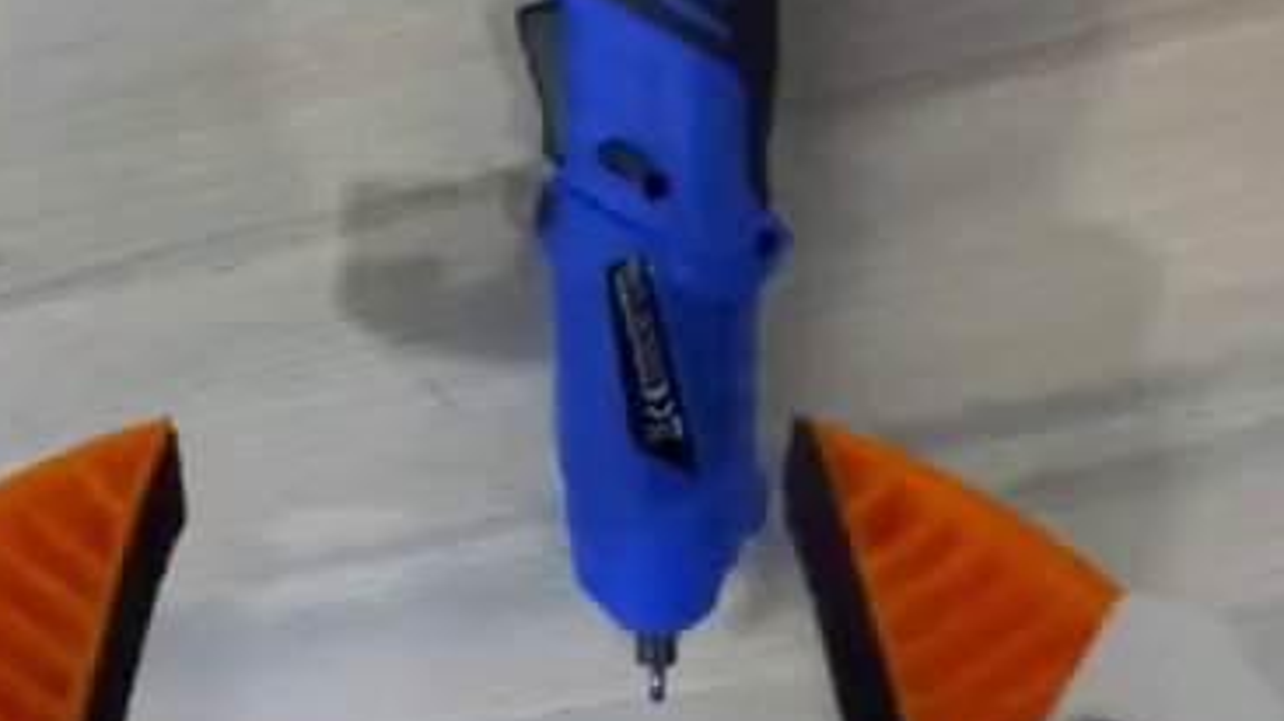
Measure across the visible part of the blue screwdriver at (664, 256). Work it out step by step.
Physical span ≈ 5.2 cm
Opposite edges: (548, 261), (782, 252)
Span in the image = √((782 - 548)² + (261 - 252)²) = 234 px
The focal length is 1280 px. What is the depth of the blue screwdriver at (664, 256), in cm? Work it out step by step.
Depth = focal length · physical span / span in the image = 1280 · 5.2 / 234 = 28.4 cm
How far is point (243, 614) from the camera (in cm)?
36.5
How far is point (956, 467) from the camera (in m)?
0.326
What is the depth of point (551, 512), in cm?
34.3
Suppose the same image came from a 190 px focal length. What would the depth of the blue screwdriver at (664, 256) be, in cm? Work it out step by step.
Depth = focal length · physical span / span in the image = 190 · 5.2 / 234 = 4.2 cm
